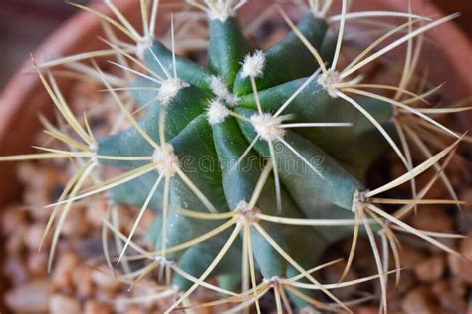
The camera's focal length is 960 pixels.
Sanity check: how long is the brown pebble at pixel [433, 220] really?

1.2 cm

what's the real distance the white wool tuft at pixel [268, 126] to the brown pebble at pixel [433, 220]

8.0 cm

I'm about to grab the green cactus body. How wide is it?

6.7 cm

